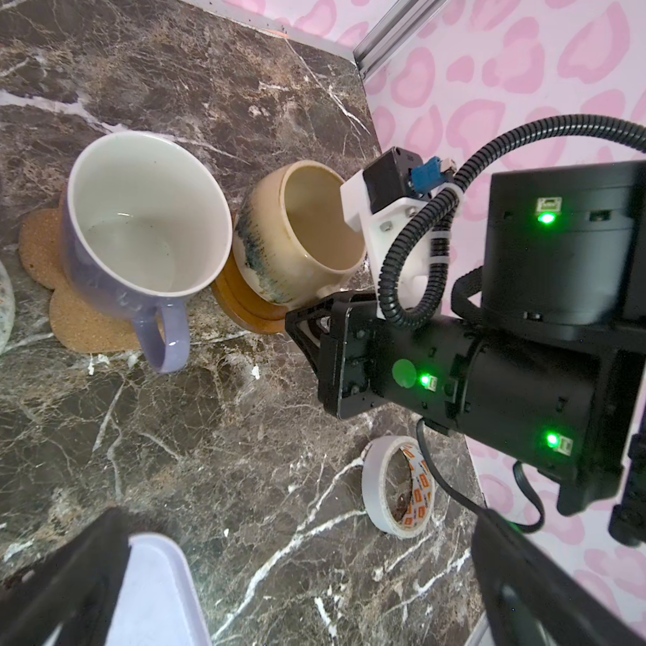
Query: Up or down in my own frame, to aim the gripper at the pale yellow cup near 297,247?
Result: Up.
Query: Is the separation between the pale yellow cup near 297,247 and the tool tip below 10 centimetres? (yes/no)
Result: No.
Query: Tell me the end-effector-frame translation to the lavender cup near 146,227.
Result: Left: 11.2 centimetres, up: 2.4 centimetres, forward: 22.1 centimetres.
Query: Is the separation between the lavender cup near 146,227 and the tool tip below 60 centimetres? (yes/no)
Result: Yes.
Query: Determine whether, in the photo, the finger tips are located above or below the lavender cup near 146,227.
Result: Below.
